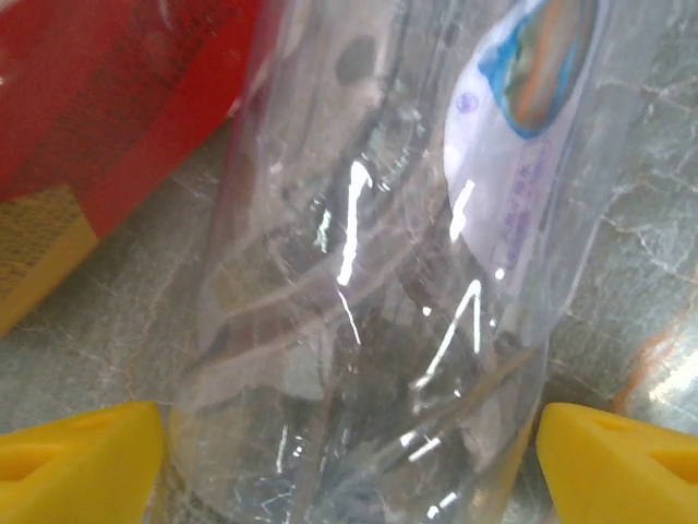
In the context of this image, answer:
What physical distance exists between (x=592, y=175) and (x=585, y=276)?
0.069 ft

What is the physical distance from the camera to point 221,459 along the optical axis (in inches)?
4.20

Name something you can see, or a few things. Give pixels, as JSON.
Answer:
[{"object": "clear plastic bottle", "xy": [360, 284]}]

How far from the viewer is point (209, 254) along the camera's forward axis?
4.32 inches

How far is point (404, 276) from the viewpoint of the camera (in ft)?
0.32

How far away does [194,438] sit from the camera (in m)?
0.11

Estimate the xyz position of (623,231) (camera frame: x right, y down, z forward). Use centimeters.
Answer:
(5.7, -0.6, 8.7)

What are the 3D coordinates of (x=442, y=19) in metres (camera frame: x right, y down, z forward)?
(0.021, -0.053, 0.092)

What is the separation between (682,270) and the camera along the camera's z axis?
85 mm

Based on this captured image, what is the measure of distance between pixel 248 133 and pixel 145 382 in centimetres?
7.3

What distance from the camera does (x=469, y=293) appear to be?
9.5 centimetres

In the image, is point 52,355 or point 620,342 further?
point 52,355

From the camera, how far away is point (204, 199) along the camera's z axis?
0.11 meters

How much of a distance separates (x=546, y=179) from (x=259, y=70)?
0.232 ft

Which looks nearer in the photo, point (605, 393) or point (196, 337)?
point (605, 393)

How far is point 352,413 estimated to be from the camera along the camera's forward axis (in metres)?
0.10

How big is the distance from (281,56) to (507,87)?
0.171 feet

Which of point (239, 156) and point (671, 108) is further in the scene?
point (239, 156)
